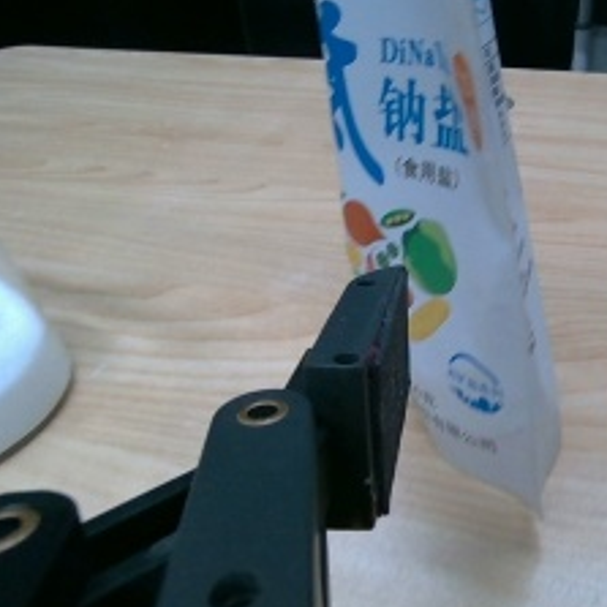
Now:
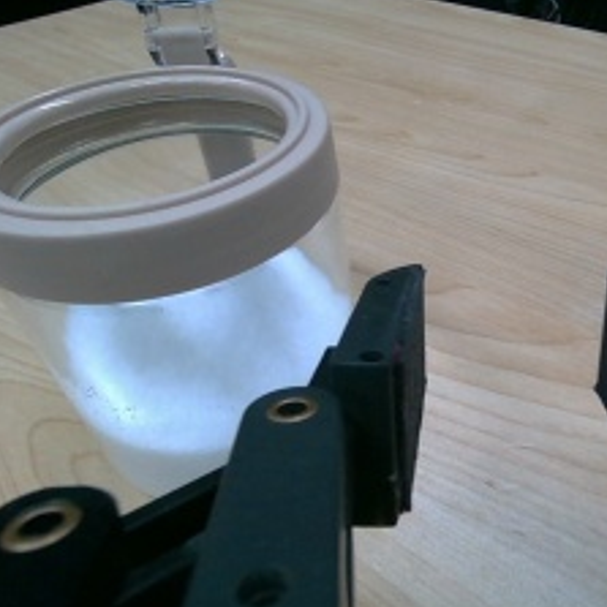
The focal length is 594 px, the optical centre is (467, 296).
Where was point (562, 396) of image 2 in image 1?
[248, 350]
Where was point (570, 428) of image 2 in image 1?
[250, 372]
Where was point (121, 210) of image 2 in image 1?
out of view
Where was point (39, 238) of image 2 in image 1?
out of view
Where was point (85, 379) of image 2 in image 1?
out of view
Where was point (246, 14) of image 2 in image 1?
[4, 92]
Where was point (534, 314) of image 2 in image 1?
[238, 295]
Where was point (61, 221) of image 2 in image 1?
out of view
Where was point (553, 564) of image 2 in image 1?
hidden
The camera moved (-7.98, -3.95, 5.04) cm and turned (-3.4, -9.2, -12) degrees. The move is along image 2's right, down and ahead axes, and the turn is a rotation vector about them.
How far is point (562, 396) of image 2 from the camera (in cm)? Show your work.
In image 1: (248, 350)
Lens distortion: small
With the camera's turn undone = (248, 350) rotated by (3.4, 9.2, 12) degrees = (348, 278)
Shift in x = 348 - 562 = -214 px
Pixels from centre = 348 - 467 = -119 px
Depth = (focal length · move right - pixels from centre · move ahead) / shift = (594 · (-7.98) - (-119) · 5.04) / (-214) = (-4740.12 - (-599.76)) / (-214) = -4140.36 / (-214) = 19.3 cm
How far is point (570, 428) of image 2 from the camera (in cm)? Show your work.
In image 1: (250, 372)
Lens distortion: small
With the camera's turn undone = (250, 372) rotated by (3.4, 9.2, 12) degrees = (346, 299)
Shift in x = 346 - 570 = -224 px
Pixels from centre = 346 - 467 = -121 px
Depth = (focal length · move right - pixels from centre · move ahead) / shift = (594 · (-7.98) - (-121) · 5.04) / (-224) = (-4740.12 - (-609.84)) / (-224) = -4130.28 / (-224) = 18.4 cm
